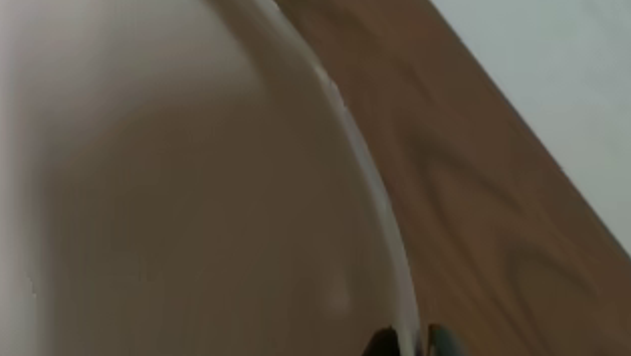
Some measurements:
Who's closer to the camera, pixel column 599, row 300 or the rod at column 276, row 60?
no rod in this image
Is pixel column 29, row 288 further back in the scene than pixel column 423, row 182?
nope
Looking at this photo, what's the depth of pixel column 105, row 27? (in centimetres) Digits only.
13.2
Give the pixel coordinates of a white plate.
column 67, row 186
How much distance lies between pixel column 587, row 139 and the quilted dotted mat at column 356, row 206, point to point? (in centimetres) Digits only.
quilted dotted mat not visible
